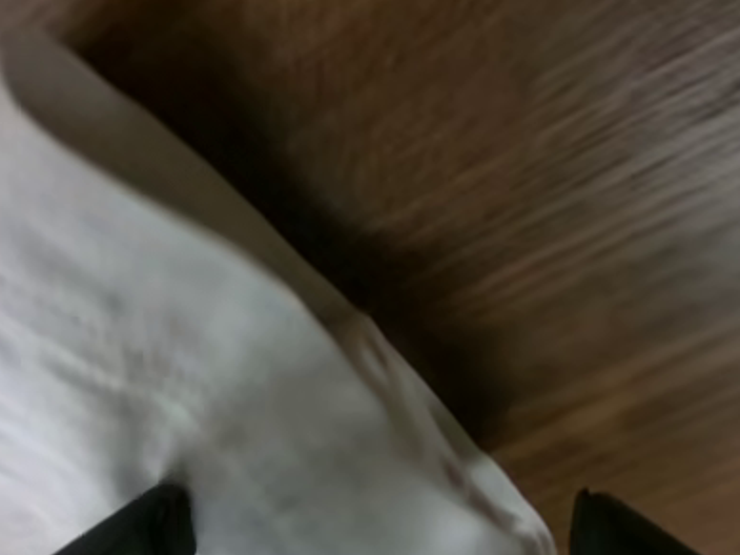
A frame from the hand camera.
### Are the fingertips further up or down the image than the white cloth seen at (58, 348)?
down

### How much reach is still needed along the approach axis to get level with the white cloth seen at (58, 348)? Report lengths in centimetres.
0.5

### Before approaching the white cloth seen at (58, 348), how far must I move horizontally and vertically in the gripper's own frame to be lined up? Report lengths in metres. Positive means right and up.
[-0.046, 0.027]

